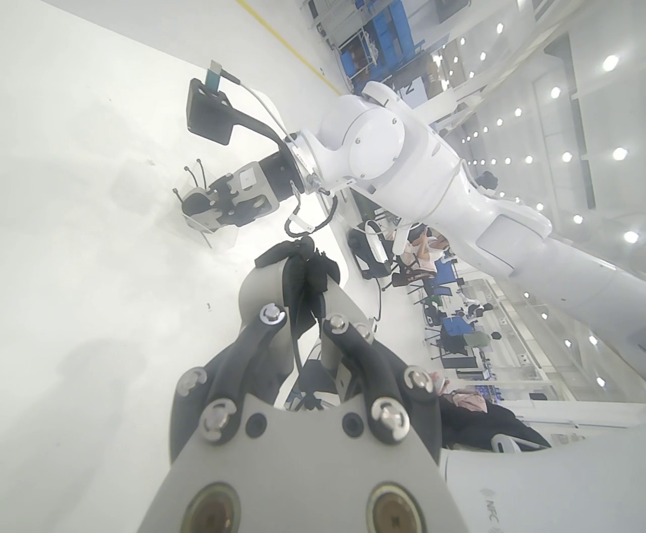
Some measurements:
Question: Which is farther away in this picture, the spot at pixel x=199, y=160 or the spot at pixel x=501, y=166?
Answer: Of the spot at pixel x=199, y=160 and the spot at pixel x=501, y=166, the one farther from the camera is the spot at pixel x=501, y=166.

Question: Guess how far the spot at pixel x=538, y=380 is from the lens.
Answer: The distance between the lens and the spot at pixel x=538, y=380 is 414 cm.

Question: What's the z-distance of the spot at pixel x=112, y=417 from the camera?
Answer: The depth of the spot at pixel x=112, y=417 is 21 cm.

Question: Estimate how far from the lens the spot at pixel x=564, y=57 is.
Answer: The spot at pixel x=564, y=57 sits 393 cm from the camera.

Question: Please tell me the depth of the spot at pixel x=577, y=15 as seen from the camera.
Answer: Seen from the camera, the spot at pixel x=577, y=15 lies at a depth of 367 cm.

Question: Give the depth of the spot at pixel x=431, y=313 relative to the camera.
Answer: The spot at pixel x=431, y=313 appears at a camera distance of 425 cm.

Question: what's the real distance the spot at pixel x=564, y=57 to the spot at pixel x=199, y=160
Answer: Measured point to point, the spot at pixel x=564, y=57 and the spot at pixel x=199, y=160 are 678 cm apart.

